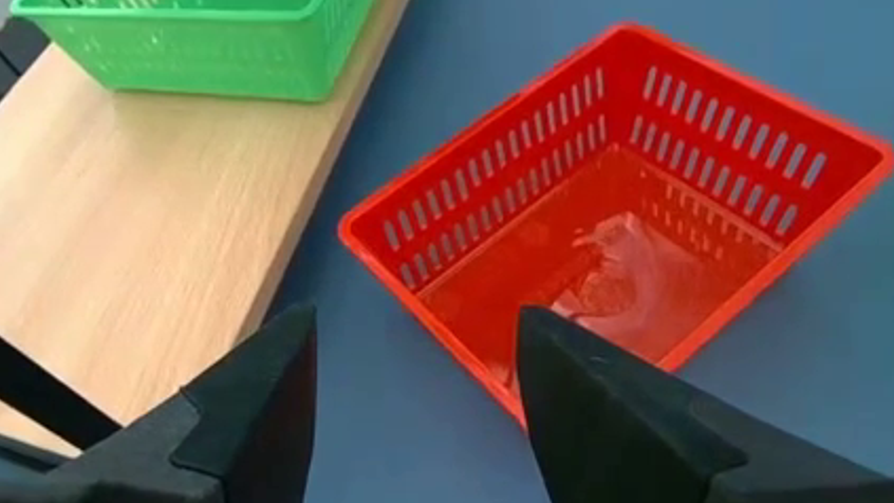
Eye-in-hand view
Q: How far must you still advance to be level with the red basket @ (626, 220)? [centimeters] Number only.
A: 17.7
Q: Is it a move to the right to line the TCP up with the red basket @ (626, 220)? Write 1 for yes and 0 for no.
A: 1
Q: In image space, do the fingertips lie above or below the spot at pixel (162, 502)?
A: above
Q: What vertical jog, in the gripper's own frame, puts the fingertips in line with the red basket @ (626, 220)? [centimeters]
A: down: 4.1
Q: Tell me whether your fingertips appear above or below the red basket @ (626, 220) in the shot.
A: below
